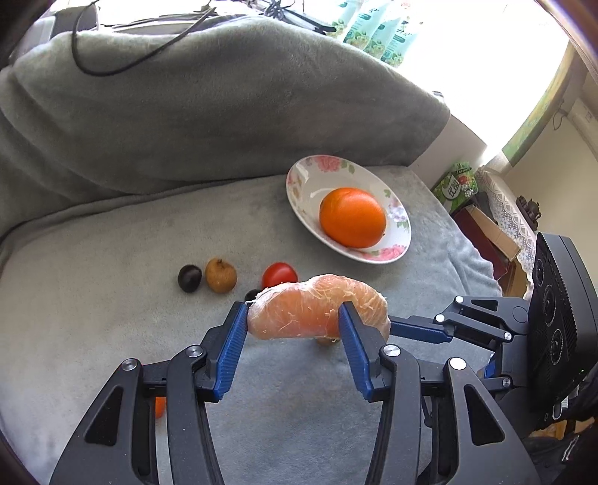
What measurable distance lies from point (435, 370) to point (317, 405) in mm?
134

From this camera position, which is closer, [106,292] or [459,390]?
[459,390]

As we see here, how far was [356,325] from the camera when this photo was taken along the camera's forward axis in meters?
0.097

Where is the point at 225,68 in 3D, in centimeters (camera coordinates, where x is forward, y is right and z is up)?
(13.7, -5.5, 14.3)

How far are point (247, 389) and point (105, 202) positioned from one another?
0.243m

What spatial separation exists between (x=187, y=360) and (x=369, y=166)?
432mm

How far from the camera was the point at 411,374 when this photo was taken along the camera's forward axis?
6.2cm

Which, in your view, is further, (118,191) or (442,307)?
(442,307)

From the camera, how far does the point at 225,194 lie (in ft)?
0.842

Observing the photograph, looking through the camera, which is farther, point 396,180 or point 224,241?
point 396,180

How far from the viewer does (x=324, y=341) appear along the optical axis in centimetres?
19.8

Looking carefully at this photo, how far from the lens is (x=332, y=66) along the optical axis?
0.186m

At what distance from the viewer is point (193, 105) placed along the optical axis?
0.492ft

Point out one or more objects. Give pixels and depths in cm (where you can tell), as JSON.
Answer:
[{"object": "grey blanket", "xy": [111, 298], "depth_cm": 15.3}, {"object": "brown fruit", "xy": [221, 275], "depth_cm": 18.1}, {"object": "black fruit", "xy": [189, 278], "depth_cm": 17.6}, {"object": "dark fruit", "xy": [252, 294]}, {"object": "orange scrap", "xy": [160, 405], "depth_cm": 12.1}, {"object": "peeled citrus segment", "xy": [318, 311], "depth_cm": 11.8}]

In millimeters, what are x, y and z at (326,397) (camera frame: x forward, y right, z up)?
(168, 28, -131)

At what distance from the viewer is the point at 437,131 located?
1.249 feet

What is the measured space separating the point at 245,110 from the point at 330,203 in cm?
12.5

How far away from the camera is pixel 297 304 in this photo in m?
0.117
